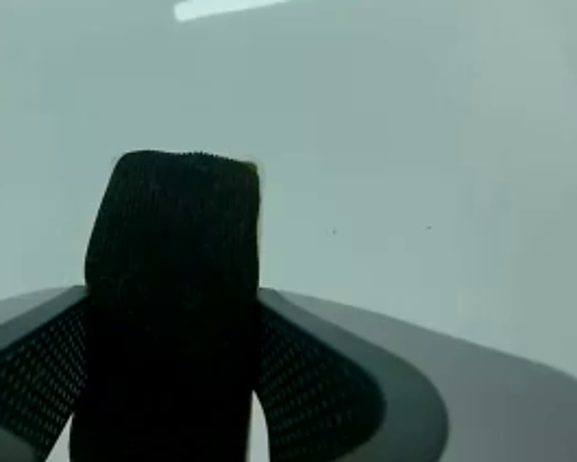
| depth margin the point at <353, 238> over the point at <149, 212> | 15 centimeters |
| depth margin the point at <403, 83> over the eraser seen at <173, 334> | 17 centimeters |
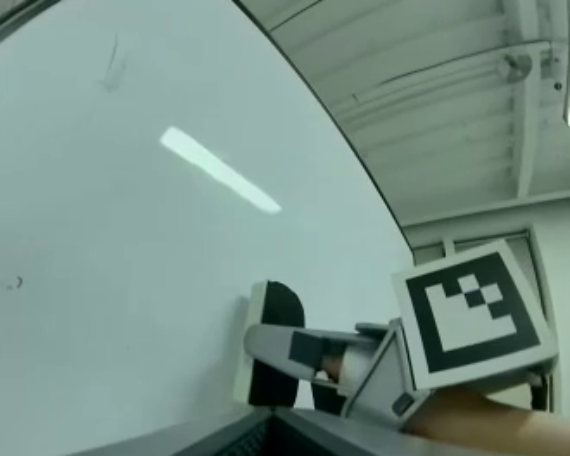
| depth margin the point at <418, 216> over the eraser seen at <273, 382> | 195 centimeters |
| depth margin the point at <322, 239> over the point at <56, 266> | 24 centimeters |
